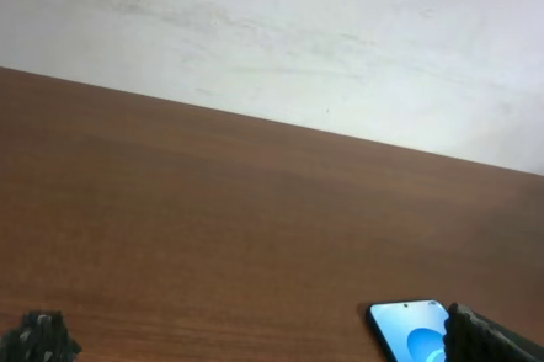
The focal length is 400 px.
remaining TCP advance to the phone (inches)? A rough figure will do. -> Around 7 inches.
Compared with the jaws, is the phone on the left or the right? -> Right.
